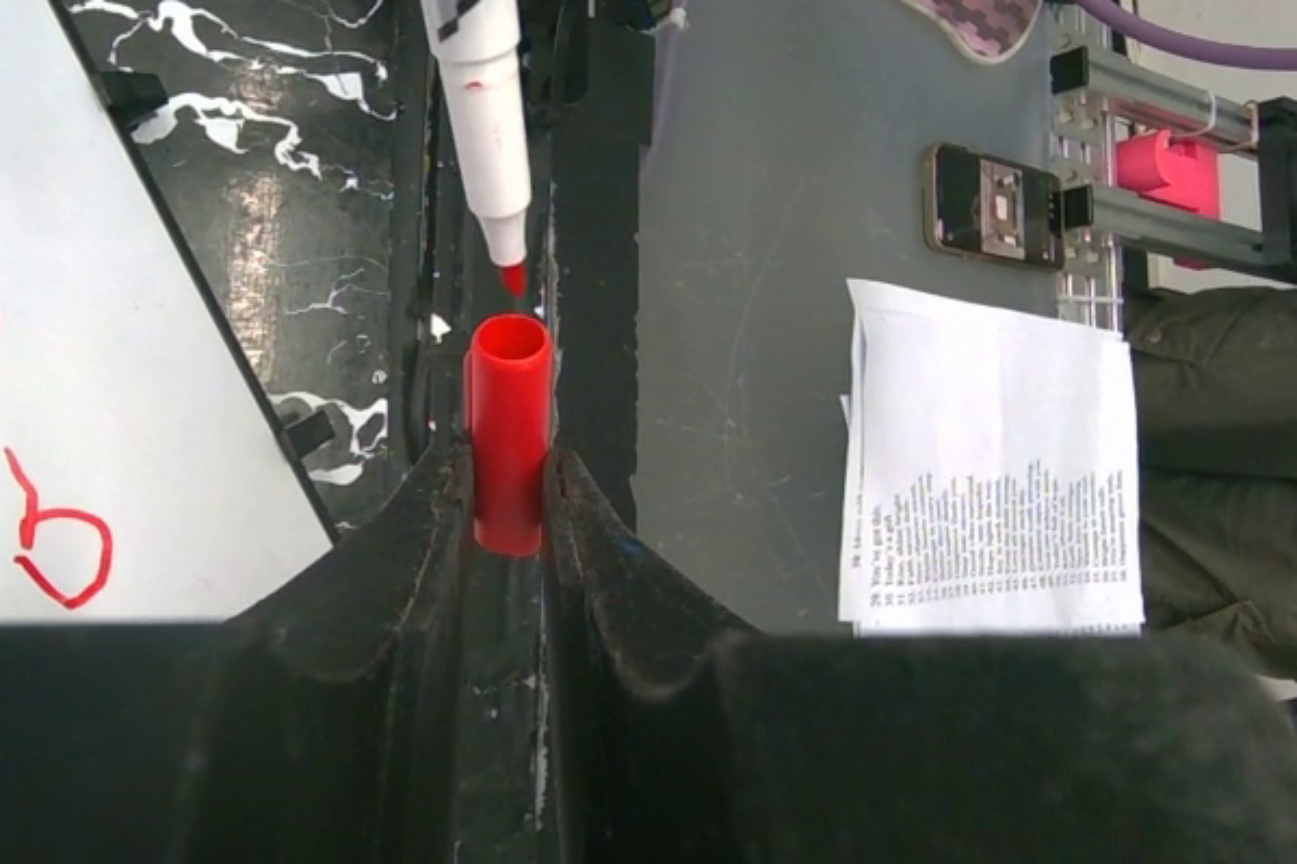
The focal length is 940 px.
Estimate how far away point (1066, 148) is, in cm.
70.5
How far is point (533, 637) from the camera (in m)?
0.460
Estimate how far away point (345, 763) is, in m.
0.050
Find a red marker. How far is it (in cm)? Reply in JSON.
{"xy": [507, 356], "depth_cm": 13.0}
